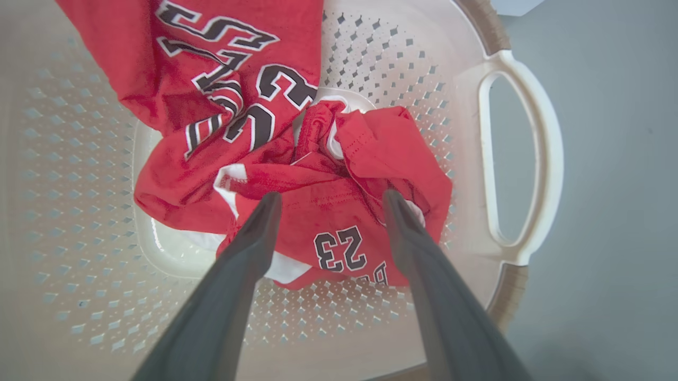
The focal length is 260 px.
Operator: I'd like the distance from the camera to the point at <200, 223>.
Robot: 8.0 in
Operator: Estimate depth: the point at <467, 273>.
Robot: 6.6 in
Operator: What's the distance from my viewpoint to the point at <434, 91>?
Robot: 7.9 in
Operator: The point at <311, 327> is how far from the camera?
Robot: 7.2 in
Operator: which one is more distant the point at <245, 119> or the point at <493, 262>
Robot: the point at <245, 119>
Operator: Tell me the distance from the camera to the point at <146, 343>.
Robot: 6.7 in
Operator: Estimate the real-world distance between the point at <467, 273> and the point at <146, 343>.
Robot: 8.7 in
